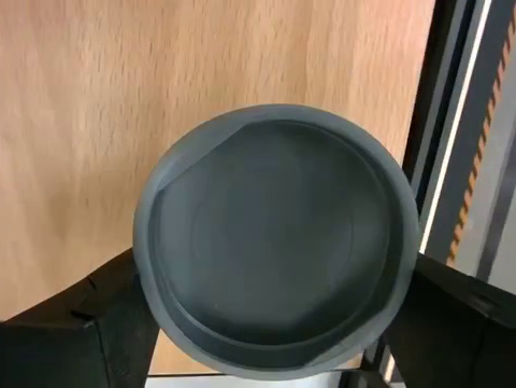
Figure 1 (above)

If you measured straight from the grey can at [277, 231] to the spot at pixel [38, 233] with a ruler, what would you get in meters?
around 0.108 m

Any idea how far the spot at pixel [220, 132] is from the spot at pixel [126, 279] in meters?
around 0.037 m

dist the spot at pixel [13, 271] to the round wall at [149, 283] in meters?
around 0.099 m

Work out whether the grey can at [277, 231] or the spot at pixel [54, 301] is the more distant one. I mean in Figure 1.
the grey can at [277, 231]

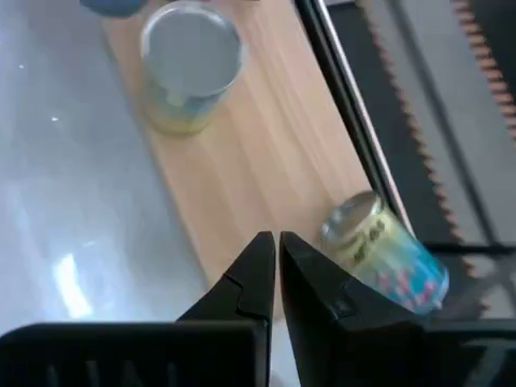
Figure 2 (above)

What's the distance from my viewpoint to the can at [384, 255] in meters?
around 0.299 m

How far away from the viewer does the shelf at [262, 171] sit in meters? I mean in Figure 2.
around 0.343 m

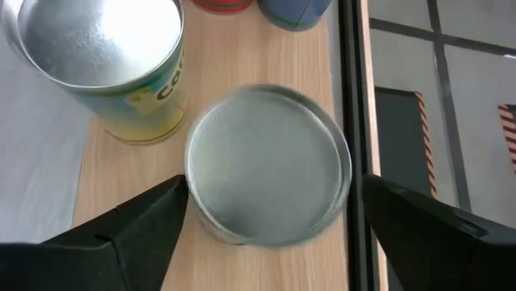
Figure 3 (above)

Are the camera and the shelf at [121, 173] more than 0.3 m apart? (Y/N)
N

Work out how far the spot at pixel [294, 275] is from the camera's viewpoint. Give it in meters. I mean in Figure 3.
around 0.193 m

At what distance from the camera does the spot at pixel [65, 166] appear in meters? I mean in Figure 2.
around 0.328 m

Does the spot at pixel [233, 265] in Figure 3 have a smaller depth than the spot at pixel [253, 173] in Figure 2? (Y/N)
Y

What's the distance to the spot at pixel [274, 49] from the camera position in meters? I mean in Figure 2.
around 0.368 m

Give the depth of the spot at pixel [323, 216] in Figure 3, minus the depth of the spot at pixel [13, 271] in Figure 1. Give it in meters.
-0.031 m

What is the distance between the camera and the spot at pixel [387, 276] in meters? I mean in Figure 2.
around 0.301 m

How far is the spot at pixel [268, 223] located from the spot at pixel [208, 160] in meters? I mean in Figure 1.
around 0.022 m

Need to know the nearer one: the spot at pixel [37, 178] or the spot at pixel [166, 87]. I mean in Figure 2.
the spot at pixel [166, 87]

